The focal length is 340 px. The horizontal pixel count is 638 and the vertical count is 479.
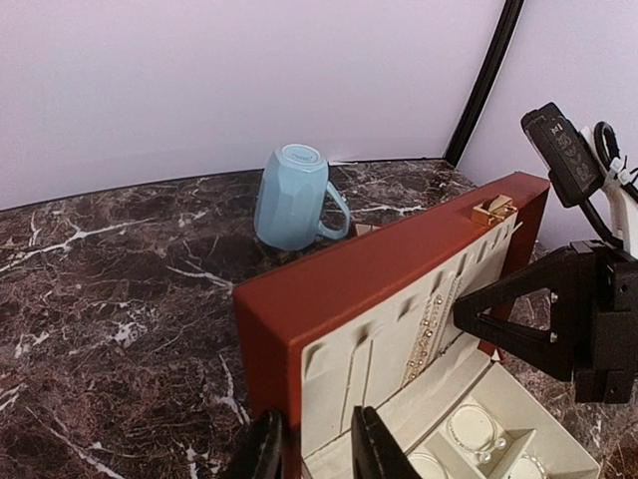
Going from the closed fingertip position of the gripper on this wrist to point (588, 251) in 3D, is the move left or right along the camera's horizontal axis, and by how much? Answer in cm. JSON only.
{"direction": "right", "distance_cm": 13.7}

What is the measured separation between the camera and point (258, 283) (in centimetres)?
9.2

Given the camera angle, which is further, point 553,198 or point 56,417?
point 553,198

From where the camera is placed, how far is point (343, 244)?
11.2 centimetres

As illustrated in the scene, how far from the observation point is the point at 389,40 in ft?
1.691

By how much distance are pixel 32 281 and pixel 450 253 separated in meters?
0.401

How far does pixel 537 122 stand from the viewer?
0.454 feet

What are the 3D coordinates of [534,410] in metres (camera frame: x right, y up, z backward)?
(0.207, -0.156, -0.242)

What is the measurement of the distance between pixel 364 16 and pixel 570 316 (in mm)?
519

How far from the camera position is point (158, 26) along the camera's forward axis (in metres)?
0.345

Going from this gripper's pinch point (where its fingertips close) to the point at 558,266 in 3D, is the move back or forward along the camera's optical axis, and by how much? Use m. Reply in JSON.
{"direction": "forward", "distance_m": 0.045}

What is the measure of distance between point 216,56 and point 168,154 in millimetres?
162

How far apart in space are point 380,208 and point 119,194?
394 mm

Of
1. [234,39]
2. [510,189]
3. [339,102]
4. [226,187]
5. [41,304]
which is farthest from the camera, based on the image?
[339,102]

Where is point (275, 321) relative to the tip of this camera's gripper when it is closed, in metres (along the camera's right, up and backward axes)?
(-0.011, 0.035, 0.013)

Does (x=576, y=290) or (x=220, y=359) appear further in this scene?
(x=220, y=359)

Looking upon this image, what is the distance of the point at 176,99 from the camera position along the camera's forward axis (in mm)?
425

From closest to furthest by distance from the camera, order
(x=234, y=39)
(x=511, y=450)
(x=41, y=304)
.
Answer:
(x=511, y=450) → (x=41, y=304) → (x=234, y=39)

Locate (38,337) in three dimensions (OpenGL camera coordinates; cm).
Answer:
(-26.4, -9.4, -25.0)

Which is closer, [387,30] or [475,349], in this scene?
[475,349]

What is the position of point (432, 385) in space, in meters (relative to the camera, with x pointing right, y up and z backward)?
(0.088, -0.105, -0.223)

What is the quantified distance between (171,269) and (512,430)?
0.399m

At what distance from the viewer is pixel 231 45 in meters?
0.411

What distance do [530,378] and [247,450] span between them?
0.405 meters

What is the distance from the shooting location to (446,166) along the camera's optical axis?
2.404ft

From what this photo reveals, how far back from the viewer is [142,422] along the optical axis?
229 millimetres

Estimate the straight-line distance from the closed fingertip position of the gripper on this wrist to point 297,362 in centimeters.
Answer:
2.9
